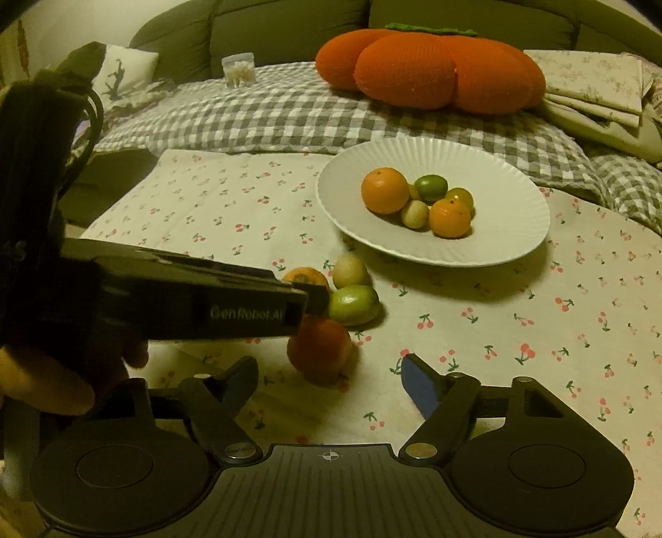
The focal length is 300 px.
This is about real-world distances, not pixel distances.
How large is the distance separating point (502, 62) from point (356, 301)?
34.5 centimetres

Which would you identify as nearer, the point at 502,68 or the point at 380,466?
the point at 380,466

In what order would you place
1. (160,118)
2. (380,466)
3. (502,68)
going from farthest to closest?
(160,118), (502,68), (380,466)

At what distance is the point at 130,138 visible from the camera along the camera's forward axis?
19.46 inches

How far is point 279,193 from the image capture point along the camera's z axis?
32.0cm

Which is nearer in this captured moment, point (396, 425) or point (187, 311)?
point (187, 311)

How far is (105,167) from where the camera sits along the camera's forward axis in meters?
0.57

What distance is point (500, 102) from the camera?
0.928ft

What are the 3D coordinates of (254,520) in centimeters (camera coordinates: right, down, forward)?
(-1.2, 3.8, 3.8)

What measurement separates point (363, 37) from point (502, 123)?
0.727ft

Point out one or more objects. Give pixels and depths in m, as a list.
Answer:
- white ribbed plate (509, 231): 0.220 m
- red fruit (320, 351): 0.166 m
- big orange pumpkin cushion (434, 68): 0.274 m
- green fruit (353, 306): 0.193 m
- pale round fruit (351, 271): 0.211 m

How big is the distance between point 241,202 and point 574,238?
35.9 centimetres

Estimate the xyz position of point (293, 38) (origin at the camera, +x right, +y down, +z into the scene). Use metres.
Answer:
(-0.110, -0.730, 0.690)

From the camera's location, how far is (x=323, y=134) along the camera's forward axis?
1.189ft

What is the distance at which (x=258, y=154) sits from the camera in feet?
1.31

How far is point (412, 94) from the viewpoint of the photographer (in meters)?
0.30

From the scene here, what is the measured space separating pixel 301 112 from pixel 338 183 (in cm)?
18.8

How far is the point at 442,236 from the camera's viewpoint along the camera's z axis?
9.45 inches
